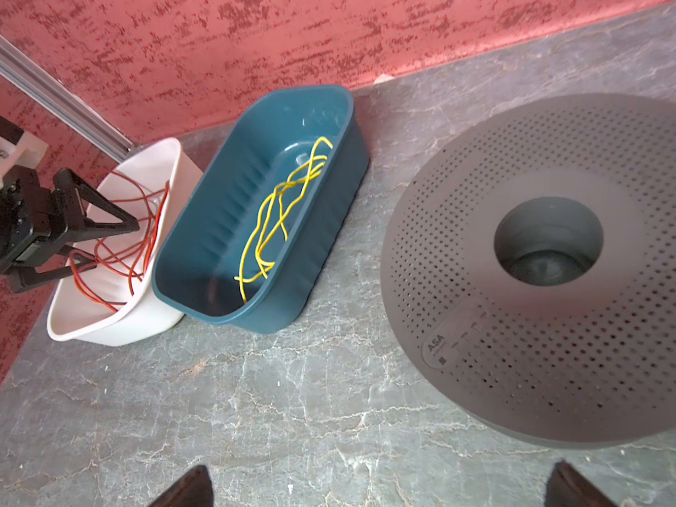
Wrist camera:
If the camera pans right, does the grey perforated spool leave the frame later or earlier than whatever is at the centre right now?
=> Later
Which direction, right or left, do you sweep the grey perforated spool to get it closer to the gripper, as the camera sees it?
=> Left
